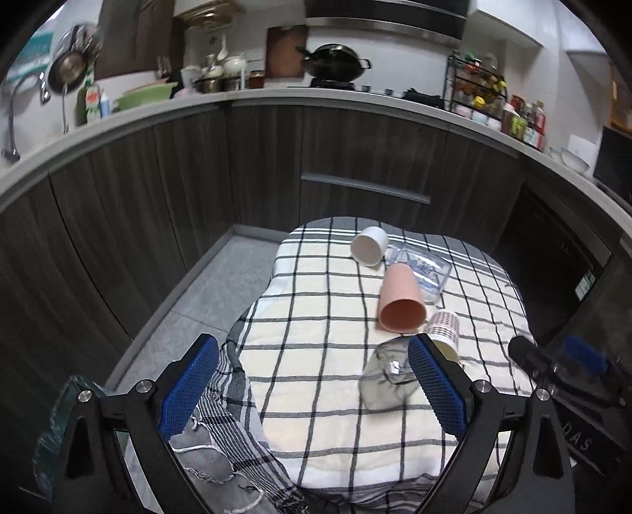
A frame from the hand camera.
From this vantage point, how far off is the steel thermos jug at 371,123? Steel thermos jug not found
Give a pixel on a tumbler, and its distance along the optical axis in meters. 385,375, 0.23 m
